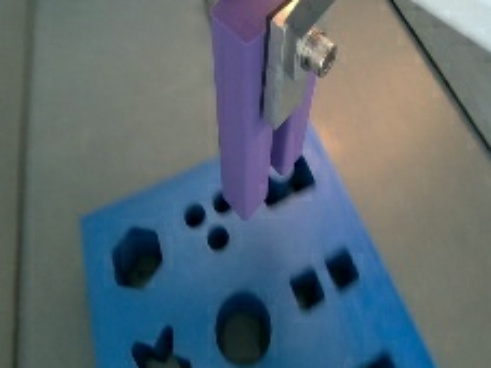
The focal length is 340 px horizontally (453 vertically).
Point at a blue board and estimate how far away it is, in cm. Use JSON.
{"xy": [171, 271], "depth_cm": 27.5}
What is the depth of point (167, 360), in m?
0.291
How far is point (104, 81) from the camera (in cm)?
43.7
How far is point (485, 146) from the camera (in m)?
0.393
